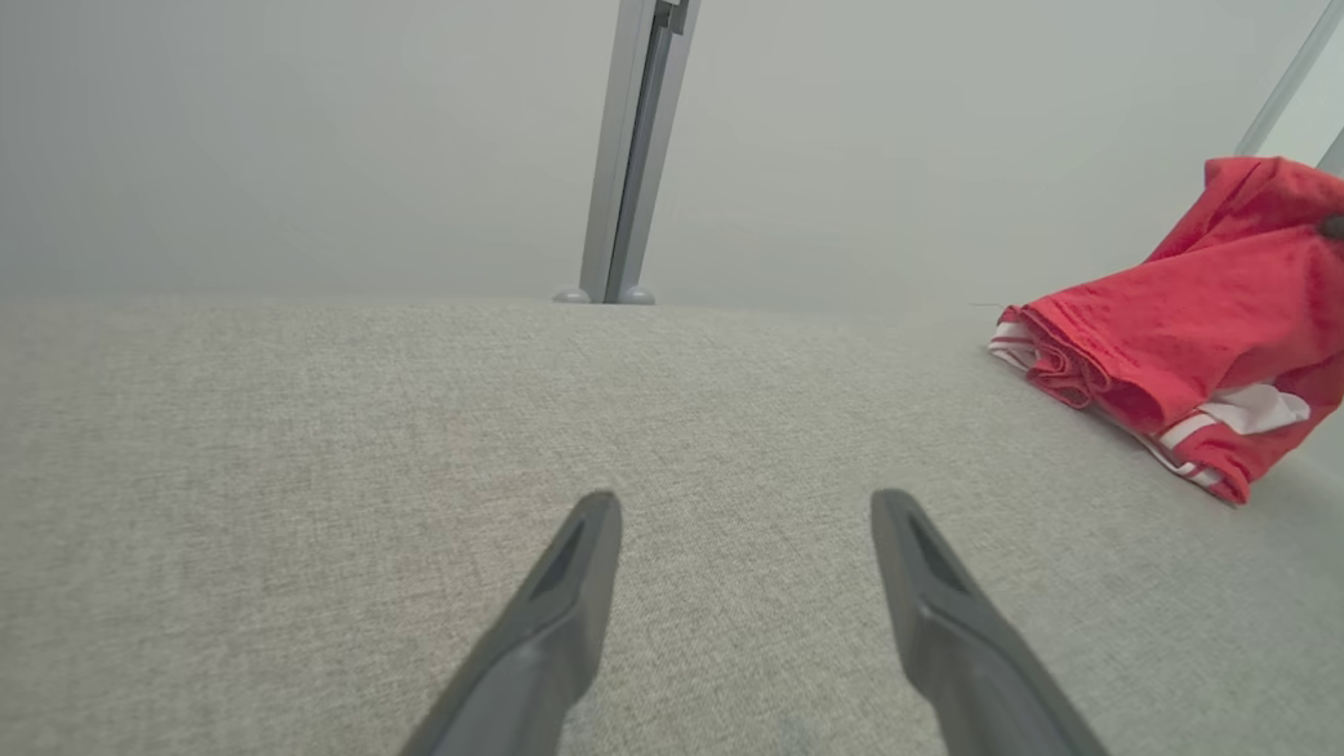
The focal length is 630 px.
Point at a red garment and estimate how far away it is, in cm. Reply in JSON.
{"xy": [1255, 305], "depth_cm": 33.0}
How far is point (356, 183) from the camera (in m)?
0.454
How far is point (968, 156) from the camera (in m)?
0.745
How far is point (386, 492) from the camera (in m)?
0.164
